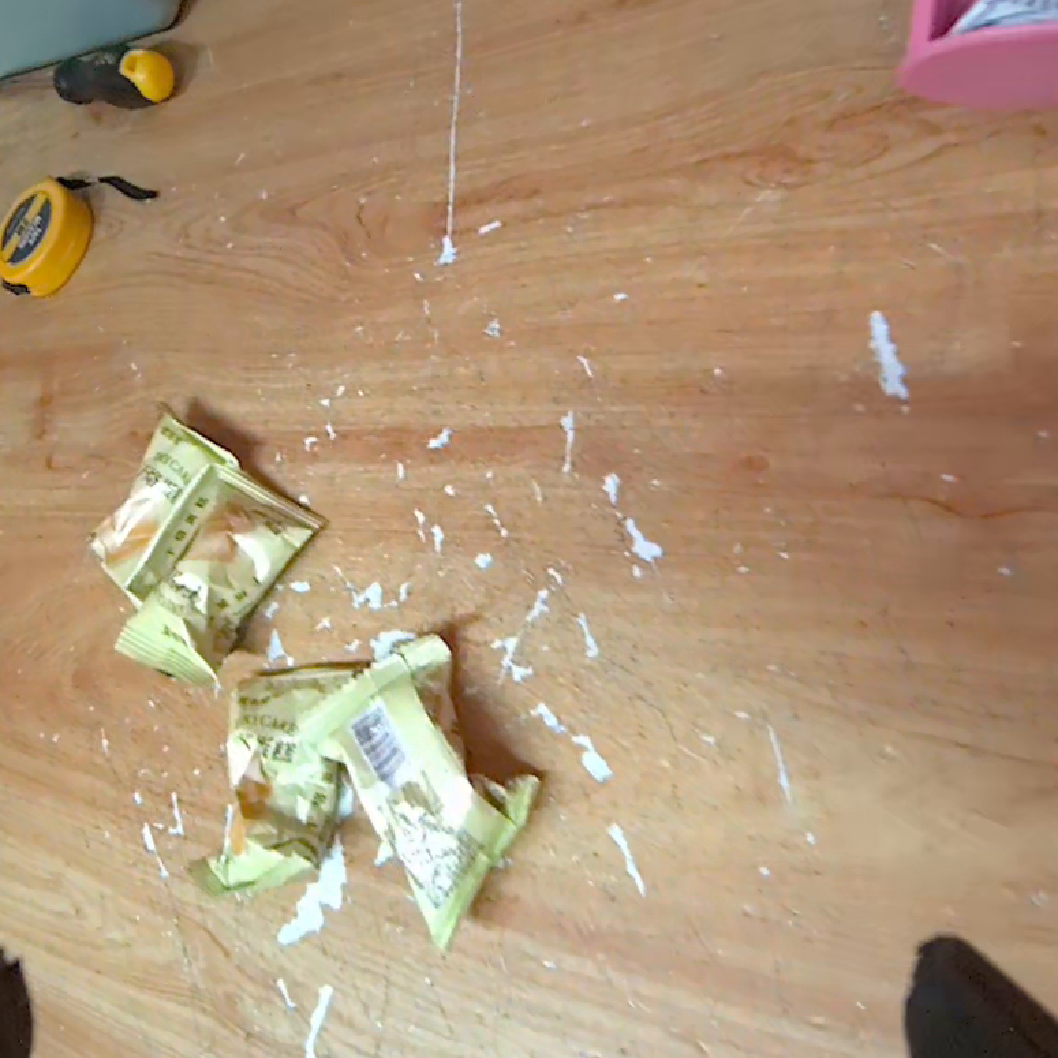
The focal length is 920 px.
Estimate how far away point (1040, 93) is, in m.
0.251
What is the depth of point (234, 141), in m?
0.464
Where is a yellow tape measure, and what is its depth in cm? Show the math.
Pixel: (43, 238)
Edges: (10, 289), (73, 192)
Size in the image = sqrt((73 - 10)^2 + (289 - 192)^2) = 116 px
True size: about 6.0 cm
Depth = focal length * true size / size in the image = 920 * 6.0 / 116 = 47.6 cm
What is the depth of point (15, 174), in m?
0.566
